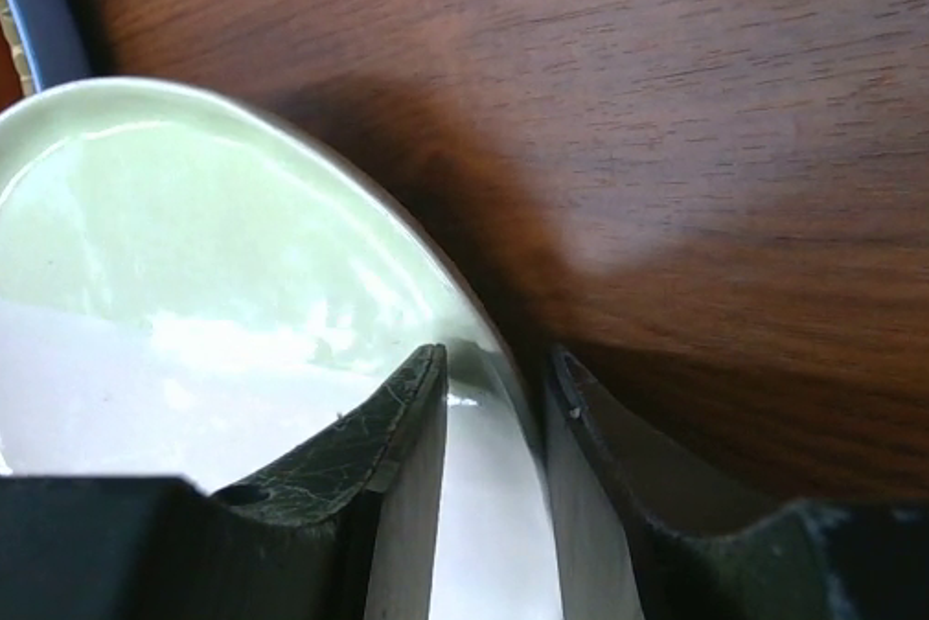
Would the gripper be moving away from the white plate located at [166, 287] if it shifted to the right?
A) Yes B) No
A

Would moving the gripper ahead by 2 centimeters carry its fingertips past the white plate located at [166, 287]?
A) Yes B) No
B

